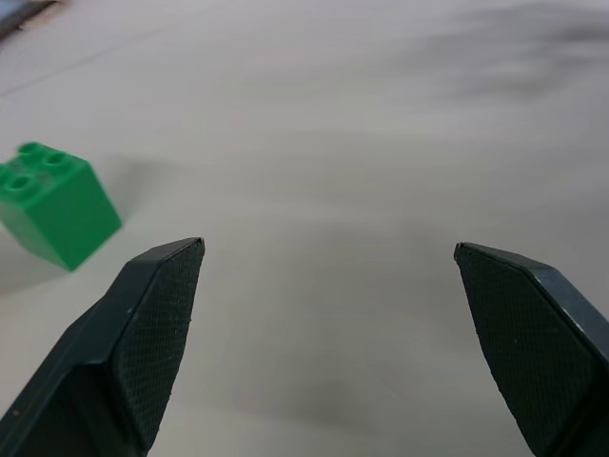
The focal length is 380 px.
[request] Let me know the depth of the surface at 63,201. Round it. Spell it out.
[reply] Sixteen centimetres
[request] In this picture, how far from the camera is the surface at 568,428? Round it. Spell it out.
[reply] Six centimetres
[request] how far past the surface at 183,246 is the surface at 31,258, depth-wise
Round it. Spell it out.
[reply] Nine centimetres
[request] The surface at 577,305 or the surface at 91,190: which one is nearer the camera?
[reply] The surface at 577,305
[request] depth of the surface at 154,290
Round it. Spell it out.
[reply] Seven centimetres
